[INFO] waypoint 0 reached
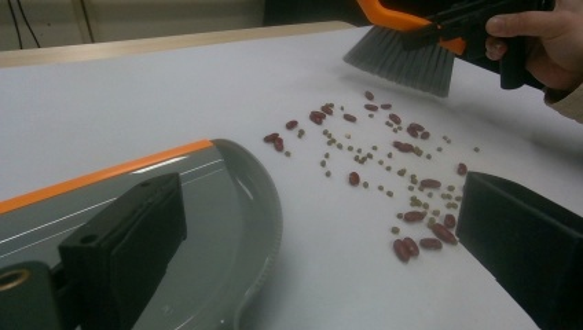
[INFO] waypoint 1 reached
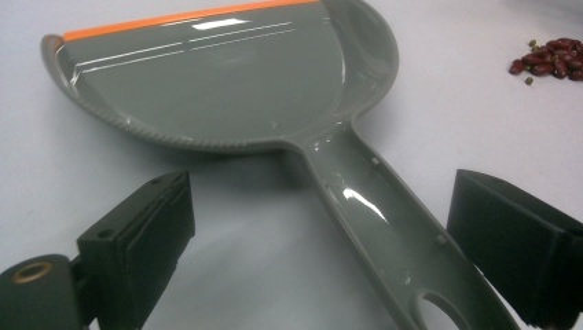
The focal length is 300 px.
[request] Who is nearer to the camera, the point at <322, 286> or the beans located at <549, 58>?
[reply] I'd say the point at <322, 286>.
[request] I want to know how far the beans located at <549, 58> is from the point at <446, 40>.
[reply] Close to 7.2 centimetres.
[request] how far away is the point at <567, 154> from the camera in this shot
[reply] I'd estimate 17.4 centimetres.
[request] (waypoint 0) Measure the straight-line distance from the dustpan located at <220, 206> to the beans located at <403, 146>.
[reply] About 18.9 centimetres.
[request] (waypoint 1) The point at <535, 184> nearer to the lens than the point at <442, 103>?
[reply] Yes.
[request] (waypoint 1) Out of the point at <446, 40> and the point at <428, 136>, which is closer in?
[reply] the point at <428, 136>
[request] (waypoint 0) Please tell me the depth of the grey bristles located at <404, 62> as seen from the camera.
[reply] I'd estimate 38.1 centimetres.
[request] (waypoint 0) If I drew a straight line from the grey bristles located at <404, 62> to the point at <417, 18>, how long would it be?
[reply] The distance is about 5.5 centimetres.
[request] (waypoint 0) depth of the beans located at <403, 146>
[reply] About 29.4 centimetres.
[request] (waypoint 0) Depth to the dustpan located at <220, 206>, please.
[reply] That's 20.2 centimetres.
